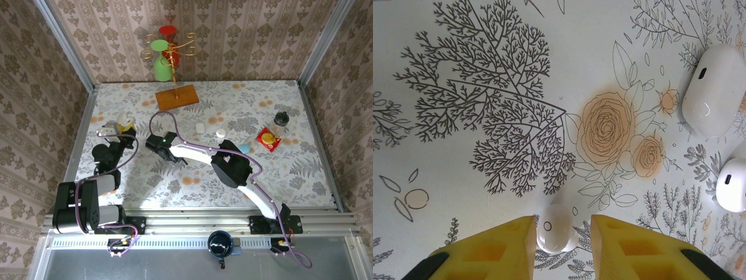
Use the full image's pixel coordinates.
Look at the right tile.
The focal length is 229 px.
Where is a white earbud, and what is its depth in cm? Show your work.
Pixel: (555, 230)
Endpoints: (555, 204), (558, 253)
Size in pixels = sqrt((558 - 555)**2 + (253 - 204)**2) = 49 px
Physical size ~ 2.2 cm
Depth = focal length * physical size / size in pixels = 229 * 2.2 / 49 = 10.3 cm
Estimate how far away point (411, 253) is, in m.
0.081
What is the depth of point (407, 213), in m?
0.078
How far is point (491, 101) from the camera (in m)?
0.087
